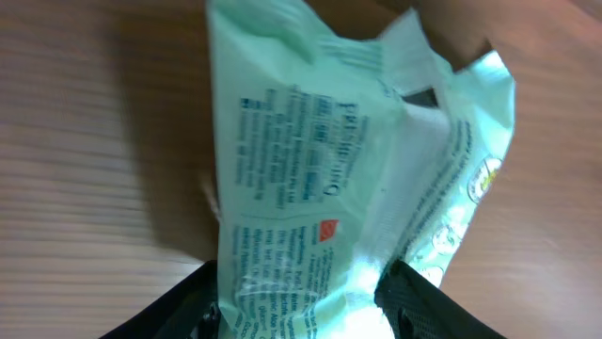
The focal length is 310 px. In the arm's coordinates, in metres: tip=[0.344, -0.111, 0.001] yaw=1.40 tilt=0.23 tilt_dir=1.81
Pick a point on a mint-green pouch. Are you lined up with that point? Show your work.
Mint-green pouch: at (320, 140)
Where the gripper would land: (300, 278)
Offset right in the picture ≈ 0.005 m
Offset up in the picture ≈ 0.043 m
Picture right, in the arm's axes = (cos(yaw), sin(yaw)) = (cos(1.40), sin(1.40)) = (0.170, 0.985)
Picture up, in the arm's axes = (-sin(yaw), cos(yaw)) = (-0.985, 0.170)
Move = offset right · picture right + offset up · picture up = 0.005 · (0.170, 0.985) + 0.043 · (-0.985, 0.170) = (-0.042, 0.012) m
Goal = tip + move = (0.344, -0.111) + (-0.042, 0.012) = (0.302, -0.099) m
Distance to move = √((-0.042)² + 0.012²) = 0.044 m
Lined up (within 0.02 m)? 0.044 ≥ 0.02, so no
